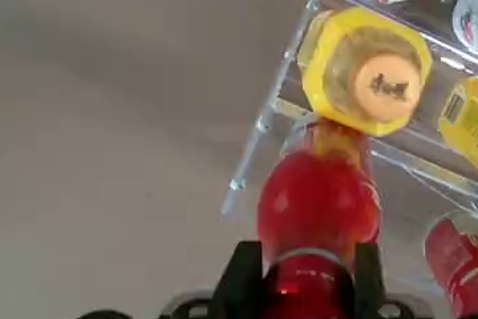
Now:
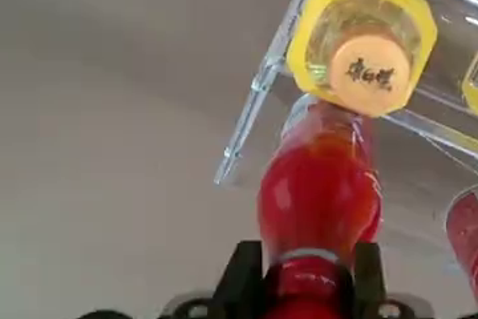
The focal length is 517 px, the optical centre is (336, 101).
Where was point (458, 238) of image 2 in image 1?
[436, 259]
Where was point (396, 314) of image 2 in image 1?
on the gripper
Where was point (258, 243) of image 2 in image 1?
on the gripper
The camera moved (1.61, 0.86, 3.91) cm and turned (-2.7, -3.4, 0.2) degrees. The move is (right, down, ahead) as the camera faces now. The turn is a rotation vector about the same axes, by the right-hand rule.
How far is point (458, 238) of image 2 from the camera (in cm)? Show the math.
Same point in image 1: (436, 259)
Lens distortion: small
Corrected for the turn = (436, 259) rotated by (2.7, 3.4, -0.2) degrees = (467, 234)
Shift in x = 467 - 458 = 9 px, too small to triangulate
Depth ≈ 30.5 cm
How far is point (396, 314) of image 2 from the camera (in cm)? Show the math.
Same point in image 1: it moves with the camera, so can't triangulate
Depth ≈ 10.6 cm
